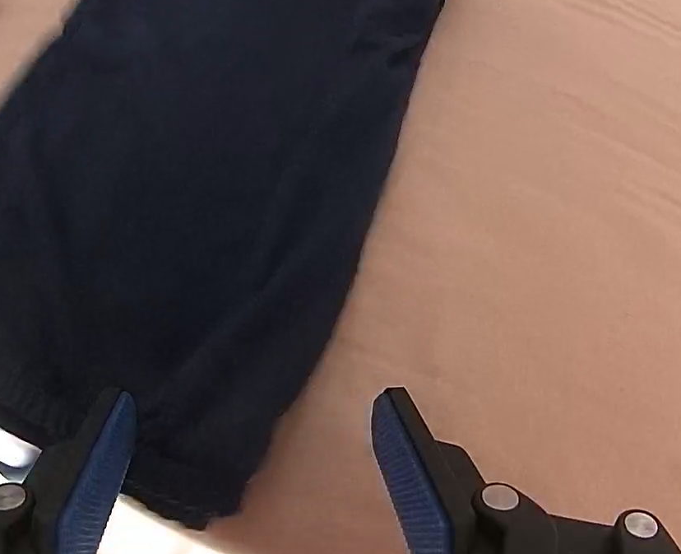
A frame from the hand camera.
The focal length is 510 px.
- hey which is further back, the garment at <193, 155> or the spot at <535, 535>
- The garment at <193, 155> is the farther one.
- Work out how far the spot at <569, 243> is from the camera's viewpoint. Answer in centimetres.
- I'd say 19.4 cm.
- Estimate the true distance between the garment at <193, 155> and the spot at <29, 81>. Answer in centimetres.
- Around 12.8 cm.
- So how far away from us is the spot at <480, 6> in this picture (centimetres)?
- 26.7 cm from the camera.
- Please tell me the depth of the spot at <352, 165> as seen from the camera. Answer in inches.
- 7.5 in.
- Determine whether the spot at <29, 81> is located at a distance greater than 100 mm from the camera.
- yes
